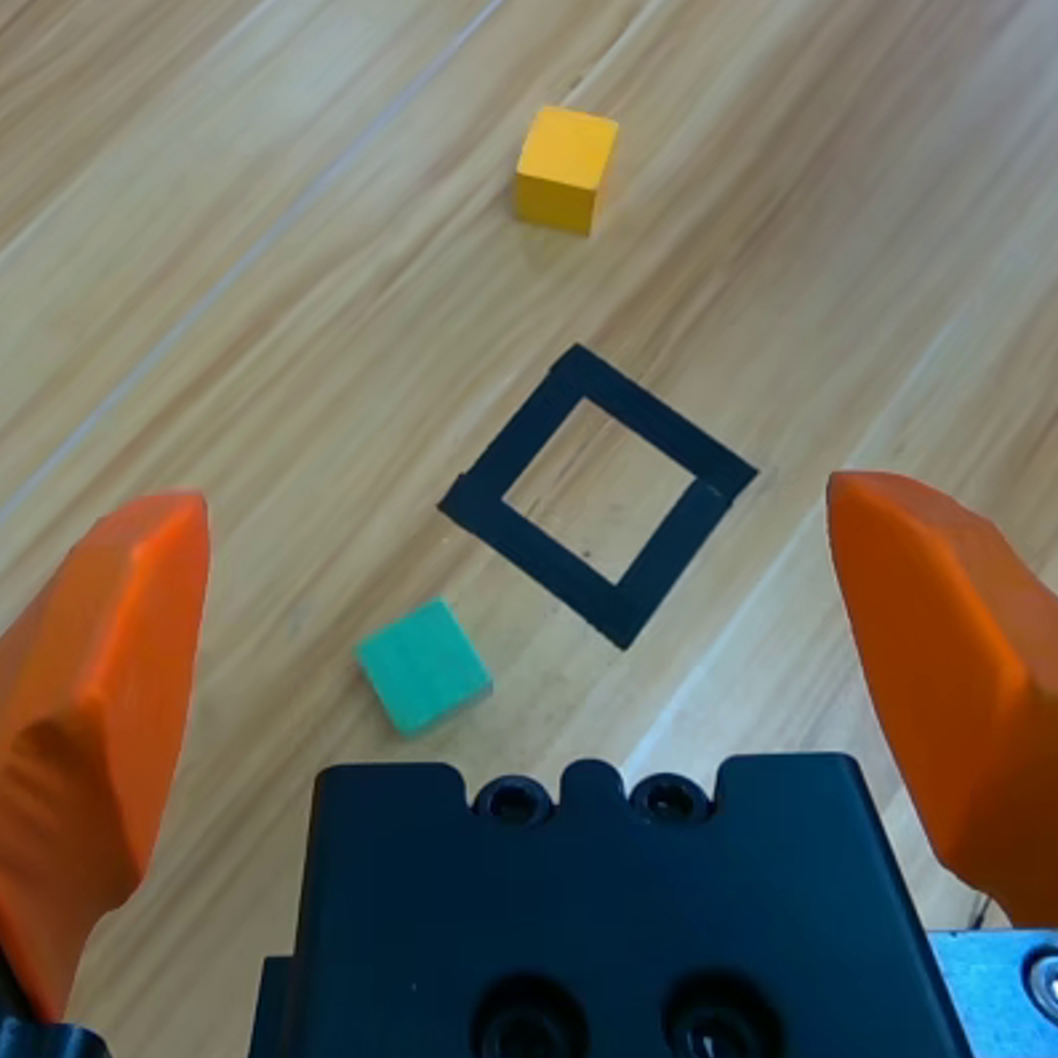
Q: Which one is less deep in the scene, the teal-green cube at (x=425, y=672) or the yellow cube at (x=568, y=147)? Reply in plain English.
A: Between the teal-green cube at (x=425, y=672) and the yellow cube at (x=568, y=147), the lens is nearest to the teal-green cube.
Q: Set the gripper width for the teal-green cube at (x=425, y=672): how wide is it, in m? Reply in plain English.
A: Width-wise, the teal-green cube at (x=425, y=672) comes in at 0.040 m.
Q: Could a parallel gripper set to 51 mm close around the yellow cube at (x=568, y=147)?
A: yes
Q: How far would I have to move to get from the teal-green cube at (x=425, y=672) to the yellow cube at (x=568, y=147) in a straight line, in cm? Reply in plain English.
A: A string stretched from the teal-green cube at (x=425, y=672) to the yellow cube at (x=568, y=147) would measure 24.5 cm.
